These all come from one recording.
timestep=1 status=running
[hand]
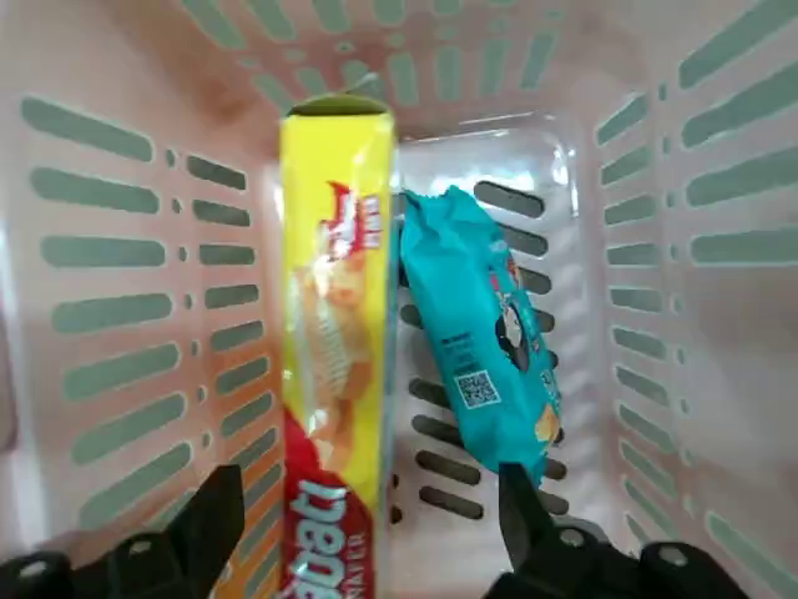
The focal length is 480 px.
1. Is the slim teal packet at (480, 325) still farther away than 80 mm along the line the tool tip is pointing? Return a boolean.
false
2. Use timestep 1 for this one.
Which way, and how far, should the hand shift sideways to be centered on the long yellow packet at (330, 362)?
The TCP must translate sideways to align with the long yellow packet at (330, 362), by 12 mm to the left.
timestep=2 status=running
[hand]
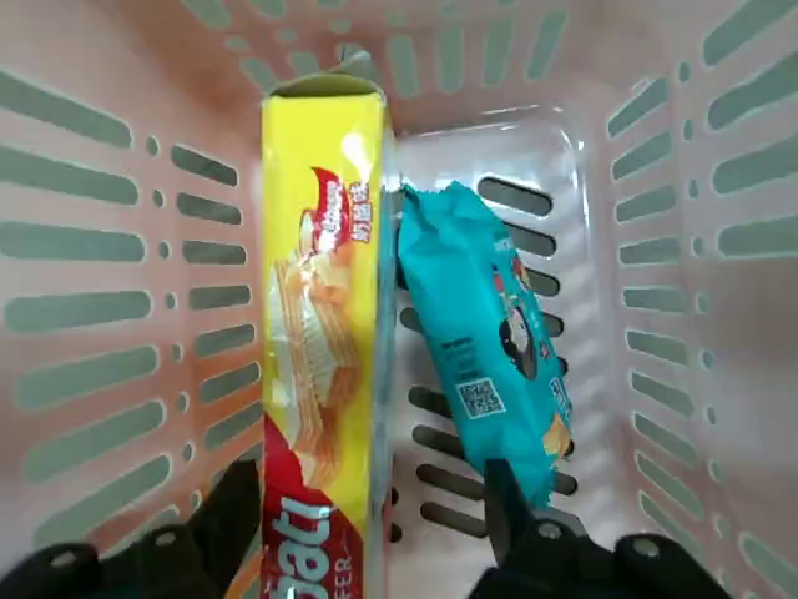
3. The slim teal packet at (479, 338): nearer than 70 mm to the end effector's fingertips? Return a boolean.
true
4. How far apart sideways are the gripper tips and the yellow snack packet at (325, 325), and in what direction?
Measured sideways from the fingers, the position of the yellow snack packet at (325, 325) is 11 mm to the left.
